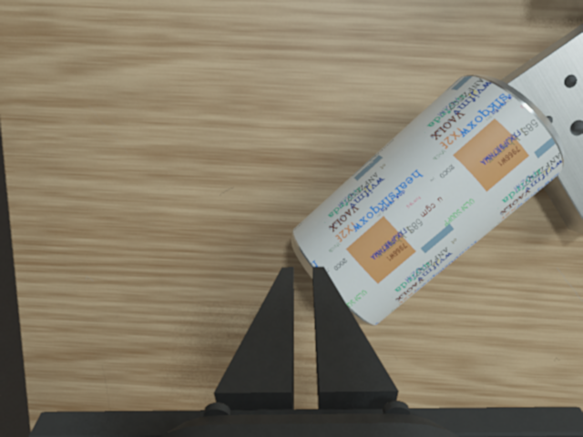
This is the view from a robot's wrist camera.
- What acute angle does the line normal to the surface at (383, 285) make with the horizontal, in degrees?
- 74°
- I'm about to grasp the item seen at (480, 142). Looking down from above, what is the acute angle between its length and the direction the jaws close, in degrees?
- 42°
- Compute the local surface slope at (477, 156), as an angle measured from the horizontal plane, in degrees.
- 14°
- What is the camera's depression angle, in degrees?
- 79°
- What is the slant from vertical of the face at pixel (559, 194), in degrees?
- 0°
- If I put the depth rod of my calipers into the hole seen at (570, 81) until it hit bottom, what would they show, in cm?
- 1 centimetre
